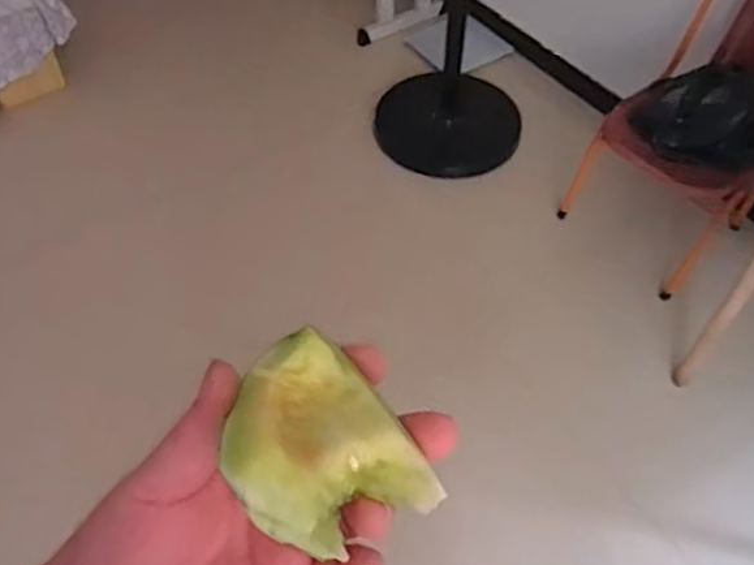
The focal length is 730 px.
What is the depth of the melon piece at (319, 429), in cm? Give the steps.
Edge pixels: (301, 327), (426, 514)
Physical span ≈ 7.3 cm
Apparent span = √((426 − 301)² + (514 − 327)²) = 225 px
Distance from the camera = focal length × physical span / apparent span = 730 × 7.3 / 225 = 23.7 cm
